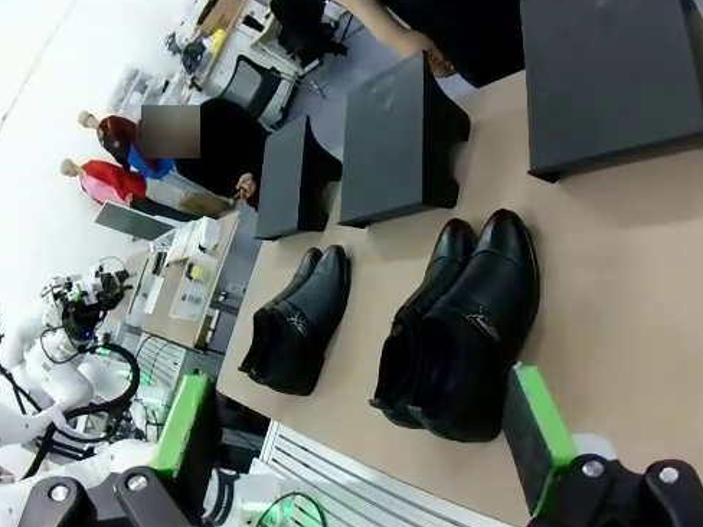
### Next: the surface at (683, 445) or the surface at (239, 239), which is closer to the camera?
The surface at (683, 445) and the surface at (239, 239) differ in depth, and the closer of them is the surface at (683, 445).

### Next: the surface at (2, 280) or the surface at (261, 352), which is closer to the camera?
The surface at (2, 280) and the surface at (261, 352) differ in depth, and the closer of them is the surface at (261, 352).

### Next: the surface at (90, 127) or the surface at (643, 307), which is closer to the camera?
The surface at (90, 127) and the surface at (643, 307) differ in depth, and the closer of them is the surface at (643, 307).

